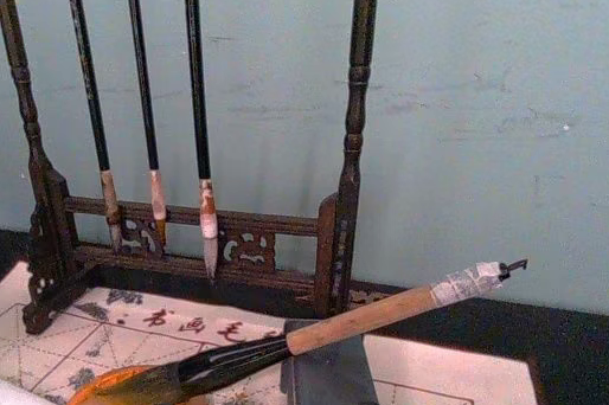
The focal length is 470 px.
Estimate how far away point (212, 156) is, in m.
0.468
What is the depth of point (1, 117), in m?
0.538
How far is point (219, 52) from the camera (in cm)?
41.5
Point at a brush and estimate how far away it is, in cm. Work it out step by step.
Pixel: (207, 371)
Endpoints: (123, 399), (510, 275)
Size in the image = √((510 − 123)² + (399 − 275)²) = 406 px
Actual size ≈ 23.6 cm
Depth = focal length × actual size ÷ size in the image = 470 × 23.6 ÷ 406 = 27.3 cm
